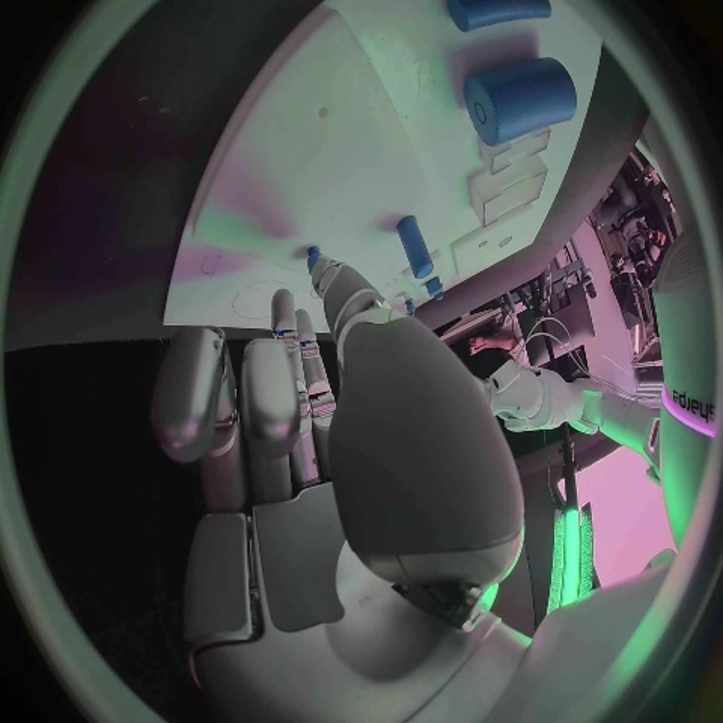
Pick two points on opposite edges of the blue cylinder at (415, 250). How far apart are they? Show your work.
Real span ≈ 4.0 cm
Edges: (405, 219), (425, 276)
Apparent span = √((425 - 405)² + (276 - 219)²) = 60 px
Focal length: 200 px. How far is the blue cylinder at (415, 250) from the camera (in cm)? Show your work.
Distance from the camera = focal length · real span / apparent span = 200 · 4.0 / 60 = 13.3 cm
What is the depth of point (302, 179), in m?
0.095
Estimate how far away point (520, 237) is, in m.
0.231
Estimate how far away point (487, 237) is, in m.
0.202
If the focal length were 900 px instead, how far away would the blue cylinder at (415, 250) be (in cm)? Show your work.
Distance from the camera = focal length · real span / apparent span = 900 · 4.0 / 60 = 60.0 cm
